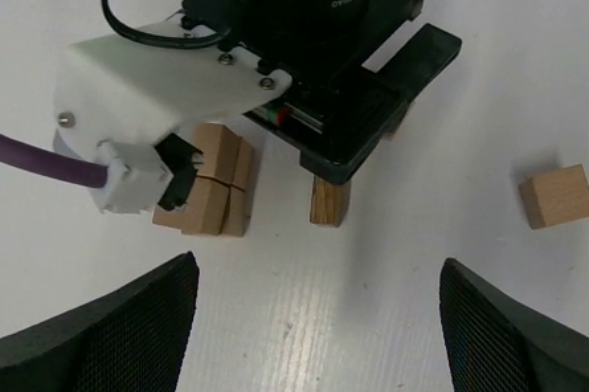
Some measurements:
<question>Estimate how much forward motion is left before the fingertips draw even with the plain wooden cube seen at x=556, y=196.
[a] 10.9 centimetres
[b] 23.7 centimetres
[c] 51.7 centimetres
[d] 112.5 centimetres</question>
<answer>[a] 10.9 centimetres</answer>
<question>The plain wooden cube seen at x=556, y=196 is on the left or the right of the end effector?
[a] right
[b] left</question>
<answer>[a] right</answer>
